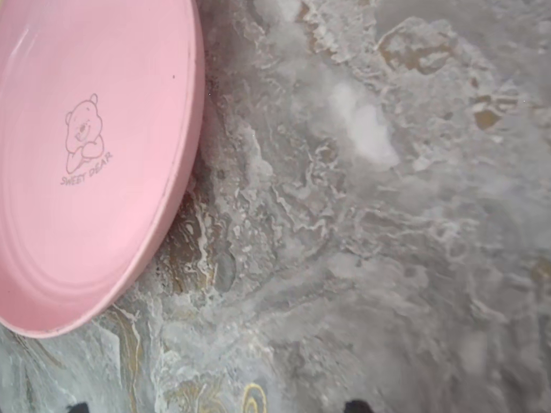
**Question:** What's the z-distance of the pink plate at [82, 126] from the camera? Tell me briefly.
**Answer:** Depth: 18.9 centimetres.

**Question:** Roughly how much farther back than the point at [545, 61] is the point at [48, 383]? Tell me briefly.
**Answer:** Around 7.4 centimetres, I think.

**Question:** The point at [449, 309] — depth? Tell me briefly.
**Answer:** Roughly 11.0 centimetres.

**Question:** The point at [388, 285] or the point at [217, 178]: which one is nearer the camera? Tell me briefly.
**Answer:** Closer: the point at [388, 285]

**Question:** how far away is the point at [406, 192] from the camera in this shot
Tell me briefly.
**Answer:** 12.0 centimetres from the camera.

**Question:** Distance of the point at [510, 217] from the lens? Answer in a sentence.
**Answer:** Its depth is about 10.8 centimetres.

